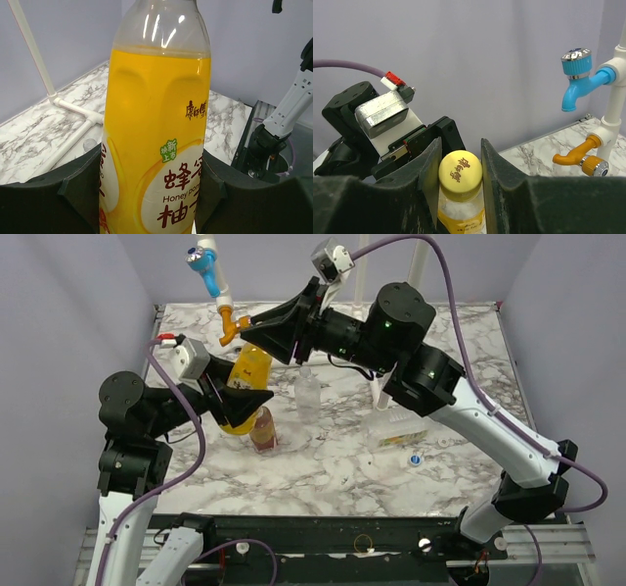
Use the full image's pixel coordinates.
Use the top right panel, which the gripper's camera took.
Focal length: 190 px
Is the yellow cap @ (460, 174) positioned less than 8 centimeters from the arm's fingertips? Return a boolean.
True
